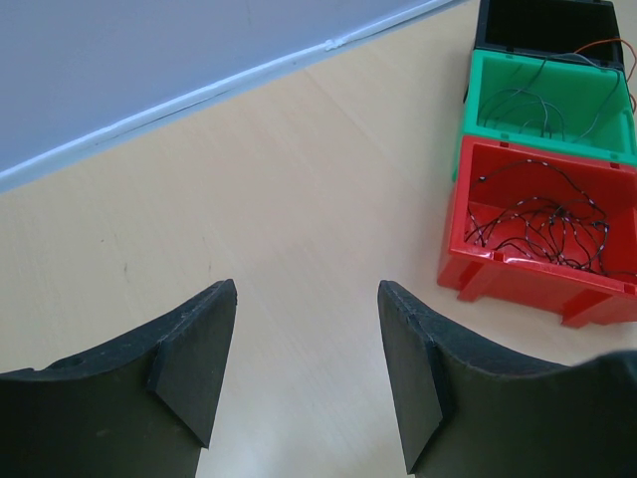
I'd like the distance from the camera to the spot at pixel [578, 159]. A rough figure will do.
32 cm

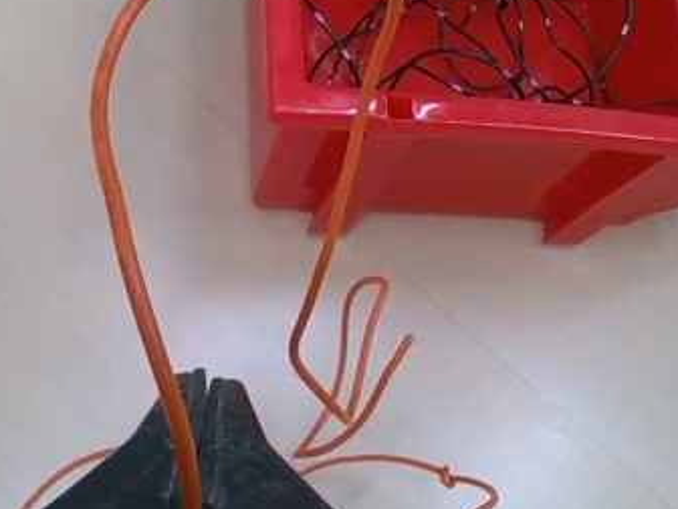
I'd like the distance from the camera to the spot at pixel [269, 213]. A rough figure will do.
28 cm

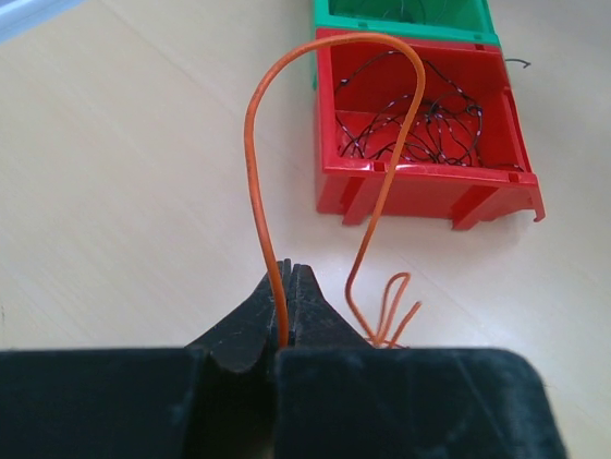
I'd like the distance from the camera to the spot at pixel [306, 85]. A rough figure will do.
37 cm

